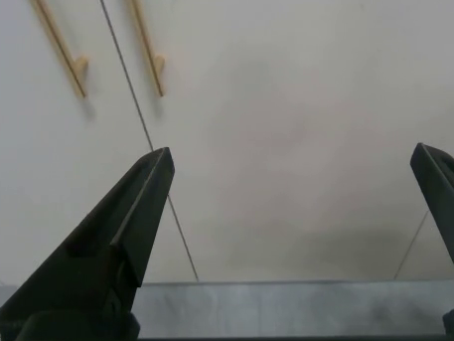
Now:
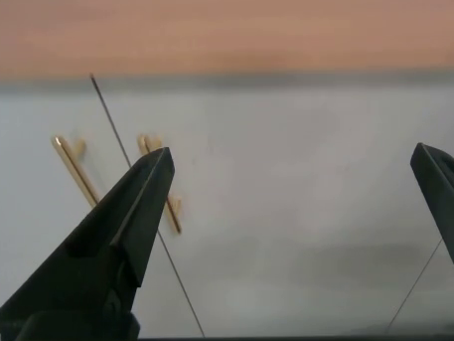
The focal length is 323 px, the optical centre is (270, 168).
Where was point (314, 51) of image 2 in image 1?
out of view
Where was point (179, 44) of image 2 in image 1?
out of view
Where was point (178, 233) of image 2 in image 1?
[160, 96]
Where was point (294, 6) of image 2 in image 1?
out of view
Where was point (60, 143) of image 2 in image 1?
out of view
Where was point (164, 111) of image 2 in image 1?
out of view
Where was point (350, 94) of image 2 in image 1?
out of view
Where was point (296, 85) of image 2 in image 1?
out of view
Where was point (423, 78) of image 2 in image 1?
out of view
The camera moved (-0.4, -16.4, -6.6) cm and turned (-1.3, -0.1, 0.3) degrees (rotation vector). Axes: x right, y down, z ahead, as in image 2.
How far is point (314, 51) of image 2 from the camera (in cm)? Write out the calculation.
Match in image 1: out of view, so can't triangulate
Estimated depth ≈ 22.9 cm
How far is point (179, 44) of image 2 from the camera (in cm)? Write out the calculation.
Match in image 1: out of view, so can't triangulate
Estimated depth ≈ 23.1 cm
